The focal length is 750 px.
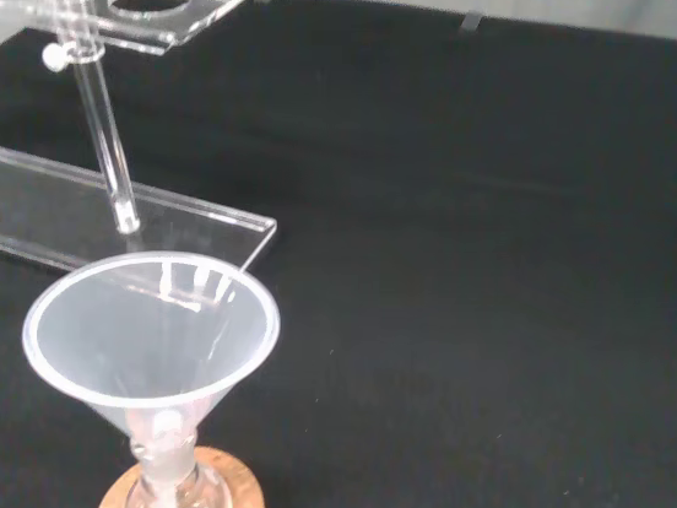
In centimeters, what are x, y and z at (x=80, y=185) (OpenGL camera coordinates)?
(-20.2, 5.3, -59.6)

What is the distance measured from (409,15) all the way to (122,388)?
66.8 centimetres

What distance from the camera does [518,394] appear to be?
44.3cm

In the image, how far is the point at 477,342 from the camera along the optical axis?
475 millimetres

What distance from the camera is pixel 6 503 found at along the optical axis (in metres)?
0.392

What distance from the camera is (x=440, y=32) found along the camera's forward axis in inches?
32.44

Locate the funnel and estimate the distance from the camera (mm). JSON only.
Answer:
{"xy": [153, 334], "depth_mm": 310}

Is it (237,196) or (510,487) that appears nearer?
(510,487)

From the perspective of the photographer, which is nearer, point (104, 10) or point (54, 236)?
point (104, 10)

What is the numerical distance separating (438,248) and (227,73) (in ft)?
1.077

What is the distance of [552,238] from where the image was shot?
0.554 meters

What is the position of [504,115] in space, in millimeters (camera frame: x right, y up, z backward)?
(153, 127, -688)

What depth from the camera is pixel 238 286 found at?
0.991ft

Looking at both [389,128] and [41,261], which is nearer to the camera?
[41,261]

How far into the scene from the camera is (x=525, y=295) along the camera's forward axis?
1.665 ft

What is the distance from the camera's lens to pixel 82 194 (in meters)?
0.588

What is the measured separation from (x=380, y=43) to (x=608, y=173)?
11.88 inches

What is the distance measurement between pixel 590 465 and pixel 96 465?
26.7 centimetres
